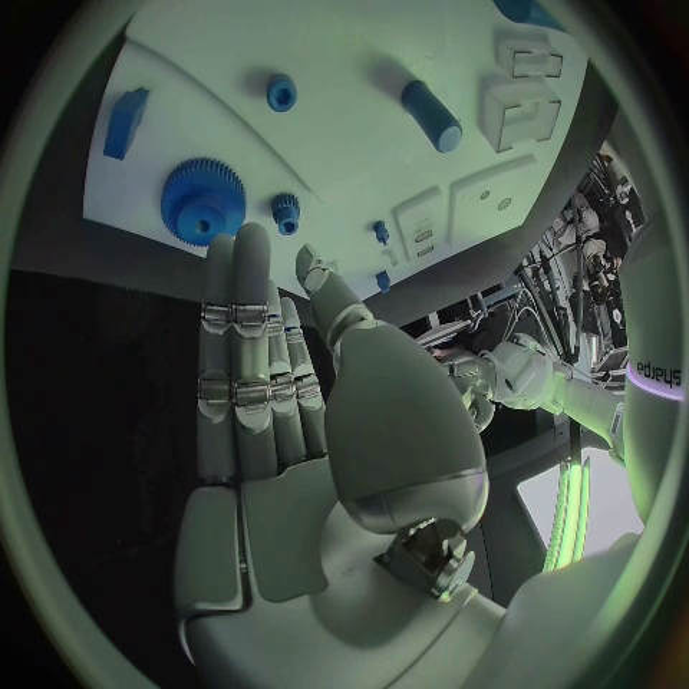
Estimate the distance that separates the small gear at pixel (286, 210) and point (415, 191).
The distance of the small gear at pixel (286, 210) from point (415, 191) is about 122 mm.
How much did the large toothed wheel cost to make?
The photo can't tell us that.
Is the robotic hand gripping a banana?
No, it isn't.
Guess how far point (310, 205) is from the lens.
Relative to the camera, point (310, 205) sits at a depth of 146 mm.
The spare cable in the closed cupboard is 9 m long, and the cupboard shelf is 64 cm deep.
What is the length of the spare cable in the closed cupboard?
9 m
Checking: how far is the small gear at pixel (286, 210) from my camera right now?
The small gear at pixel (286, 210) lies at roughly 129 mm from the camera.
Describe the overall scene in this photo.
A pale robotic hand with jointed fingers reaches toward a light-coloured board with several blue parts on it, including toothed wheels and a cylinder. Another robotic hand and arm are visible on the right, along with a cluttered background. The view is rounded and dark at the corners, with a greenish tint.
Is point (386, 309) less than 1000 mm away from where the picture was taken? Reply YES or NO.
YES
